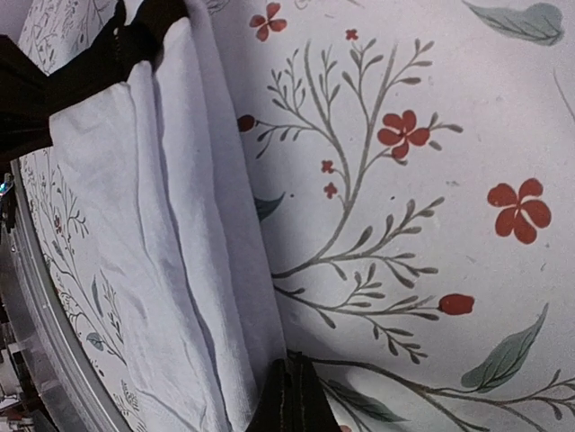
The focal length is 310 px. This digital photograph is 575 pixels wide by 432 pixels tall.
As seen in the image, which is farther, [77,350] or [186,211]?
[77,350]

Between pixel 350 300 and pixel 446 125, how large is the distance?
0.177 feet

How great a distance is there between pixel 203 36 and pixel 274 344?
0.11 metres

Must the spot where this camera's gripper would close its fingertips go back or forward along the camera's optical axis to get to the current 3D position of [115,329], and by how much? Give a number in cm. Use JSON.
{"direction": "forward", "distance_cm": 6.5}

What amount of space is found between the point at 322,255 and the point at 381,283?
0.02 meters

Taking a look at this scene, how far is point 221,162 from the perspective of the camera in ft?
0.29

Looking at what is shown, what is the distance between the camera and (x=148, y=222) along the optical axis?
0.09 metres

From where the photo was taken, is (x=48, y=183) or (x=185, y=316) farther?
(x=48, y=183)

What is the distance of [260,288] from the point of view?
0.09 m

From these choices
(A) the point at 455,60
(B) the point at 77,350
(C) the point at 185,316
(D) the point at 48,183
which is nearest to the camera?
(A) the point at 455,60

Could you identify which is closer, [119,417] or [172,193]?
[172,193]

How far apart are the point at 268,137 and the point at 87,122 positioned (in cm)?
7.1

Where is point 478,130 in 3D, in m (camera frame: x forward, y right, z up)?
(0.063, 0.046, 0.020)

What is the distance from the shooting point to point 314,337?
0.300 feet

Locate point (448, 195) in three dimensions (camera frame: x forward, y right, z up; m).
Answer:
(0.069, 0.040, 0.005)

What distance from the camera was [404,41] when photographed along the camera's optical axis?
0.226ft

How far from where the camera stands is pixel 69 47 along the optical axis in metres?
0.17

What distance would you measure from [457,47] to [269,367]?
10.4 centimetres

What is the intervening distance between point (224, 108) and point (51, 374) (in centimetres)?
46.4

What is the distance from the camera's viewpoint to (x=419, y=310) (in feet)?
0.25

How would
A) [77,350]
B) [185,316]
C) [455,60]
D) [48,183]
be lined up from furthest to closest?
[77,350], [48,183], [185,316], [455,60]

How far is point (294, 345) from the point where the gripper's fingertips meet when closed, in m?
0.009

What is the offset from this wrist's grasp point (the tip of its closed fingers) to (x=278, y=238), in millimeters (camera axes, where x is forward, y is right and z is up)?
(1, -5, 45)

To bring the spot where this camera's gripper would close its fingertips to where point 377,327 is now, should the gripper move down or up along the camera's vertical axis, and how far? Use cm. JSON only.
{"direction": "up", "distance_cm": 2.0}

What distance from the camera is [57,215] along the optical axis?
191 mm

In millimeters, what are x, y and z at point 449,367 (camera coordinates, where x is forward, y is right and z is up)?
(71, 45, -43)

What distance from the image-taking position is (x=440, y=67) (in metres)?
0.07
